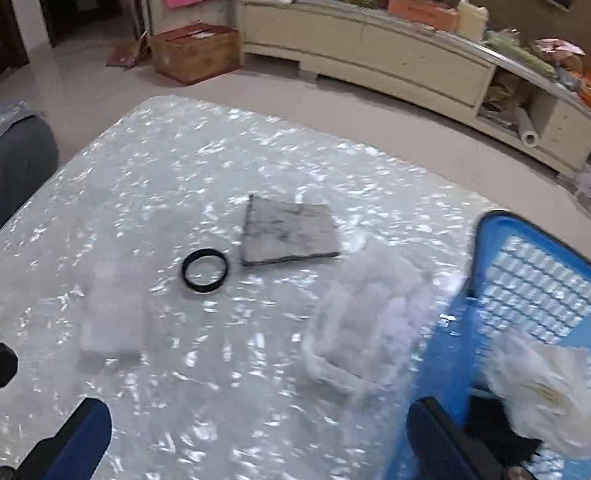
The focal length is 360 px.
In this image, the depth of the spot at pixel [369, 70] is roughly 142.0 cm.
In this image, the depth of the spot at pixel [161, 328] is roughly 28.5 cm.
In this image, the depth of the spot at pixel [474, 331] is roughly 16.8 cm.
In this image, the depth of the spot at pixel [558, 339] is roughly 25.6 cm.
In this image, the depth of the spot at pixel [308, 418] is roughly 24.9 cm.
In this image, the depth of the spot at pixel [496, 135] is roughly 138.0 cm.
